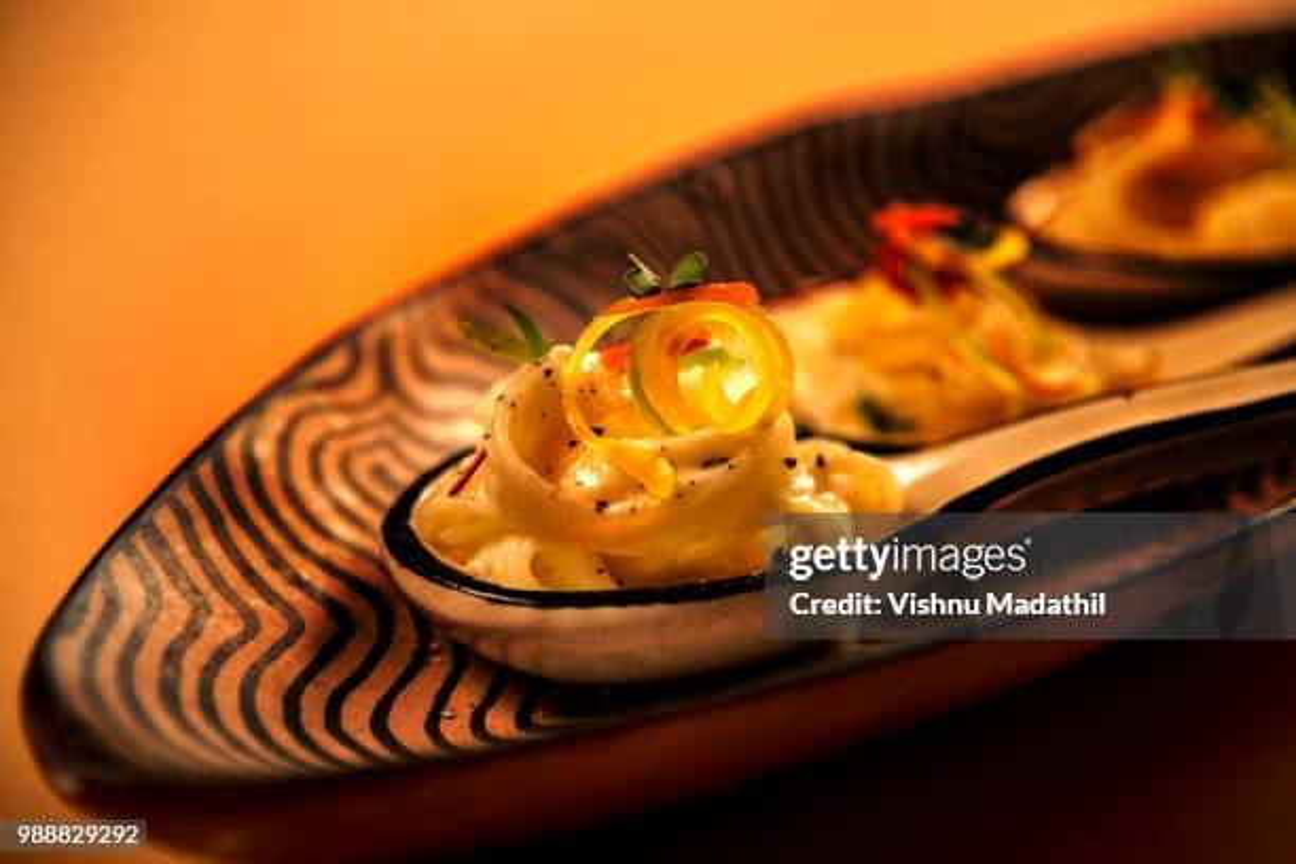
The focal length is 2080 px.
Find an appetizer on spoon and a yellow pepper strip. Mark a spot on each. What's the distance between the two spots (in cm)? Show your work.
Appetizer on spoon: at (638, 447), depth ≈ 20.1 cm
Yellow pepper strip: at (682, 384), depth ≈ 20.4 cm
Gap in the image plane ≈ 0.8 cm
Depth gap = 20.4 - 20.1 = 0.3 cm
Total distance = √(gap in the image plane² + depth gap²) = √(0.8² + 0.3²) = 0.9 cm
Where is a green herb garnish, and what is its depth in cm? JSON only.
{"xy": [509, 339], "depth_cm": 20.2}
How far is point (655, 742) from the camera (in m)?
0.18
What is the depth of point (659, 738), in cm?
17.6
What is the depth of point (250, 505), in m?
0.22
